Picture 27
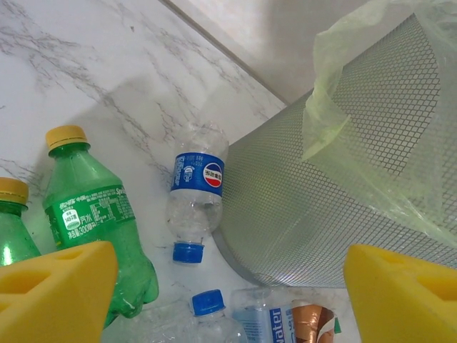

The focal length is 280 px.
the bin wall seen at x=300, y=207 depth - 248 mm
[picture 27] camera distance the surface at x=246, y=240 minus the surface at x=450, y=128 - 158 mm
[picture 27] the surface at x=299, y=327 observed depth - 324 mm
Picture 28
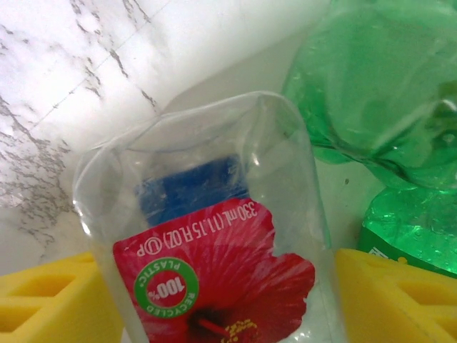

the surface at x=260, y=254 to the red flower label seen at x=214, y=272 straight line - 12 mm
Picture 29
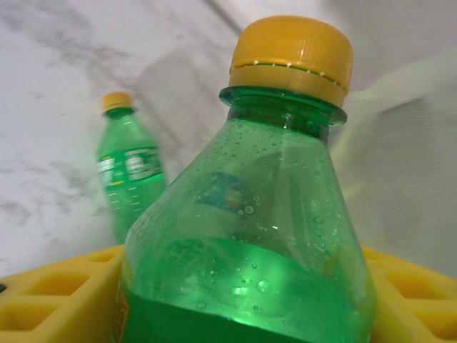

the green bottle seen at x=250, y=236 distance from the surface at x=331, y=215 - 24 mm
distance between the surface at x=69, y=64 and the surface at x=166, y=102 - 114 mm
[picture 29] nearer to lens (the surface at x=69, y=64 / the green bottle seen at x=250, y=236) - The green bottle seen at x=250, y=236
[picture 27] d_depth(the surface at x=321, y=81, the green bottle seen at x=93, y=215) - 31 mm
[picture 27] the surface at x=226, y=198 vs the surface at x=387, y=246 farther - The surface at x=226, y=198
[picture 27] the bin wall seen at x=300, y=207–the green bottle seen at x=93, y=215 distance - 168 mm
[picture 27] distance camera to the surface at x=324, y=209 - 230 mm
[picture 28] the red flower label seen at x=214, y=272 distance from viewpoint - 66 mm
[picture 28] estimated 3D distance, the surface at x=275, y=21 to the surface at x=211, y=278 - 92 mm
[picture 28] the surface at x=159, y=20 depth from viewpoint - 92 mm
